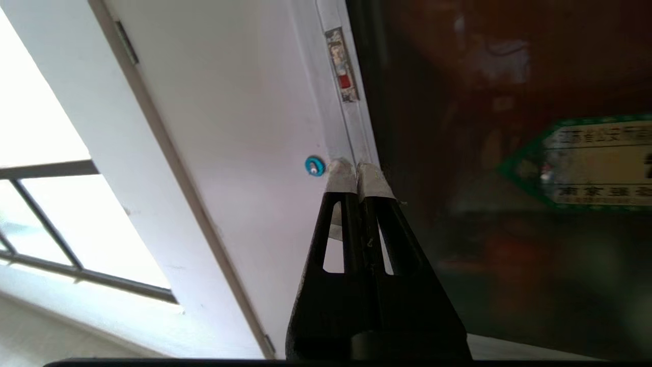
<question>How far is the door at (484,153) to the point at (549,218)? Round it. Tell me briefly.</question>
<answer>Estimated: 12 centimeters.</answer>
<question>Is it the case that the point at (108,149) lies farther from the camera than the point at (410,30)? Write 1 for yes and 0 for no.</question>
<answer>1</answer>
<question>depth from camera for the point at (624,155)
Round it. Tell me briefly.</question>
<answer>Roughly 34 centimeters.</answer>
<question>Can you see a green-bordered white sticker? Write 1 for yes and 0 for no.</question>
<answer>1</answer>
